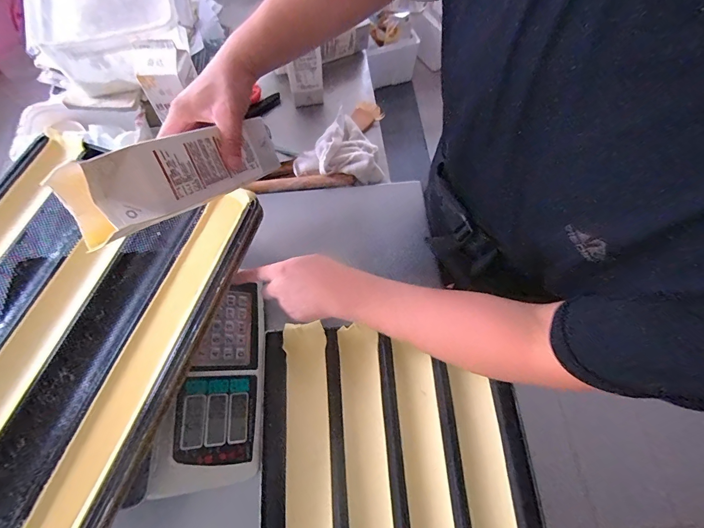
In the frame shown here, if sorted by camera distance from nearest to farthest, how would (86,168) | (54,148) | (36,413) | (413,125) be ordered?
(86,168) → (36,413) → (54,148) → (413,125)

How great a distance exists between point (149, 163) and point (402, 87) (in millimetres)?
1971

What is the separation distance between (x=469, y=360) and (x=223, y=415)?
14.66 inches

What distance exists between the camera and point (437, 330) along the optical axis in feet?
1.238

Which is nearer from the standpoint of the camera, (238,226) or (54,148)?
(238,226)

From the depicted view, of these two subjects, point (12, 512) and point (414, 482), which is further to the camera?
point (414, 482)

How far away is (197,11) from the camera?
0.753 m

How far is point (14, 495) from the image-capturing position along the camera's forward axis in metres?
0.387

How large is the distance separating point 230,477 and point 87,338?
277mm

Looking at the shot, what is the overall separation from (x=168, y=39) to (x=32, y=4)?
313 mm

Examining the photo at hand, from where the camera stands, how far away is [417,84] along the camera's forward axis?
6.192ft

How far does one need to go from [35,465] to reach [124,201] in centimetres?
35.4

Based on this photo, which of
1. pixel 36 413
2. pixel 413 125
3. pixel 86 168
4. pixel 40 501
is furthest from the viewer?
pixel 413 125

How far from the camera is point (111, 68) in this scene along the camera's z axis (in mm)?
611

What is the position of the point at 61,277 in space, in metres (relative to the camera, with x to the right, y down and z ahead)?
(-0.411, 0.019, 0.475)

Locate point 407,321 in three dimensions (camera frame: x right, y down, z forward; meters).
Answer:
(0.065, 0.068, 0.396)

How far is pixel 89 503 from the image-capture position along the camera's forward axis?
1.227 ft

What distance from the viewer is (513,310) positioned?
1.146 feet

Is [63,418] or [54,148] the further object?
[54,148]

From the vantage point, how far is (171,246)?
0.496 meters

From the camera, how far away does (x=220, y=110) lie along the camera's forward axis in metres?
0.392

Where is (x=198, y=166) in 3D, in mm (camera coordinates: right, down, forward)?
(-171, -108, 376)

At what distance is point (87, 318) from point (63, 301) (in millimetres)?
43
